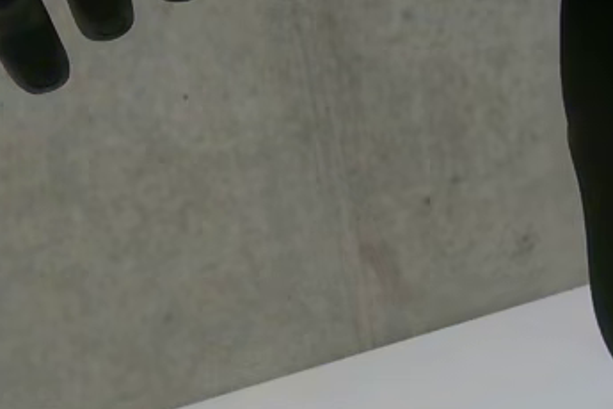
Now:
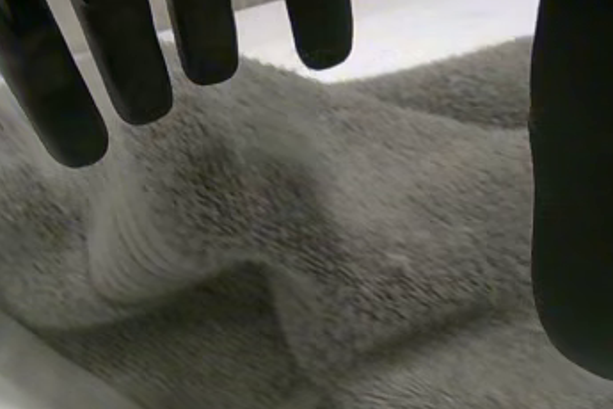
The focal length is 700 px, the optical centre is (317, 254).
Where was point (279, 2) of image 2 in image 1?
[403, 344]
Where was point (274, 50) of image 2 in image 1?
out of view
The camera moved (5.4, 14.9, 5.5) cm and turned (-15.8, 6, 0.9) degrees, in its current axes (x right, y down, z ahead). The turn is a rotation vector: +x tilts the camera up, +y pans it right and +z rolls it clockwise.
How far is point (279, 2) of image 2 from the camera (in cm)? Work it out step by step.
Same point in image 1: (403, 344)
Lens distortion: small
Without the rotation = (403, 344) rotated by (15.8, -6, -0.9) degrees = (329, 149)
Parallax in y = 149 − 2 = 147 px
Pixels from centre = 149 − 254 = -105 px
Depth = (focal length × move down − pixels from centre × move ahead) / parallax = (700 × 14.9 − (-105) × 5.5) / 147 = (10430 − (-577.5)) / 147 = 11007.5 / 147 = 74.9 cm
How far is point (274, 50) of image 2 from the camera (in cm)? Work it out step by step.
Same point in image 1: out of view, so can't triangulate
Depth by eye ≈ 65.3 cm
